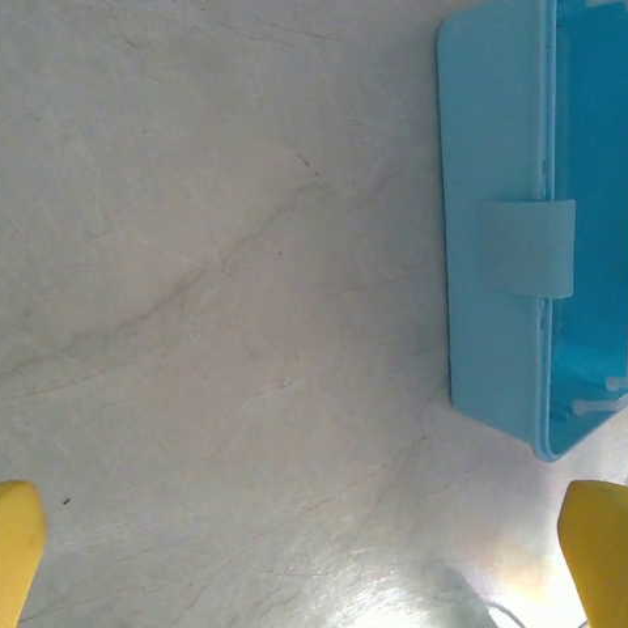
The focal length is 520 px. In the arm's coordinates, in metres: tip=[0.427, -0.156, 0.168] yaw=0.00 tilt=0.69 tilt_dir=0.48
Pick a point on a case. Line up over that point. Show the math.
Case: pixel (493, 157)
Where the gripper would land: (87, 360)
Gap right in the picture ~ 0.196 m
Gap up in the picture ~ 0.089 m
Picture right, in the arm's axes = (cos(yaw), sin(yaw)) = (cos(0.00), sin(0.00)) = (1.000, 0.000)
Picture up, in the arm's axes = (-sin(yaw), cos(yaw)) = (0.000, 1.000)
Move = gap right * picture right + gap up * picture up = 0.196 * (1.000, 0.000) + 0.089 * (0.000, 1.000) = (0.196, 0.089) m
Target = tip + move = (0.427, -0.156) + (0.196, 0.089) = (0.623, -0.067) m
Length of the move = sqrt(0.196**2 + 0.089**2) = 0.215 m
Already lined up (within 0.02 m)? 0.215 >= 0.02, so no
